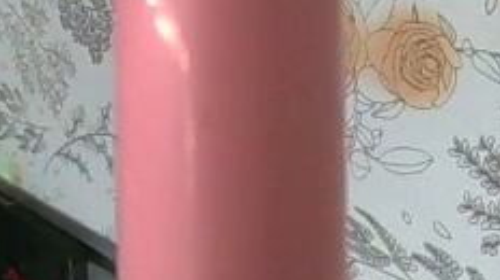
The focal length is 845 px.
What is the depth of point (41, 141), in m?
0.455
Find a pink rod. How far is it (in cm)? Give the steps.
Location: (224, 98)
Edges: (116, 120), (343, 116)
Apparent size = √((343 − 116)² + (120 − 116)²) = 227 px
True size ≈ 1.3 cm
Distance = focal length × true size ÷ apparent size = 845 × 1.3 ÷ 227 = 4.8 cm
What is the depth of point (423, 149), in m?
0.253
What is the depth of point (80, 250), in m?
0.432
